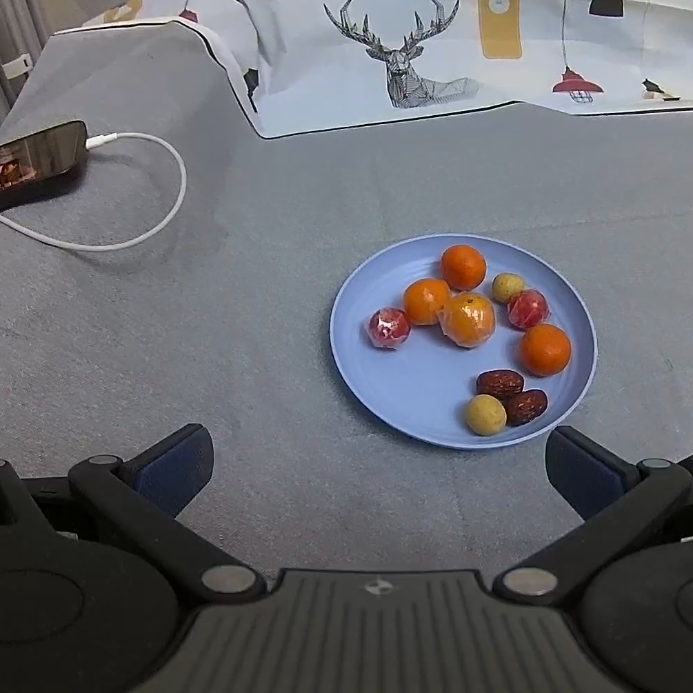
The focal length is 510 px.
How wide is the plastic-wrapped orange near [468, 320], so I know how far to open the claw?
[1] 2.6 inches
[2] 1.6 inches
2
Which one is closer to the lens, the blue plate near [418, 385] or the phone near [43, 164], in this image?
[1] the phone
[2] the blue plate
1
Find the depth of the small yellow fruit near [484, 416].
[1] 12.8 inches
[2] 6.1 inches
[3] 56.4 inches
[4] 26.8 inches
1
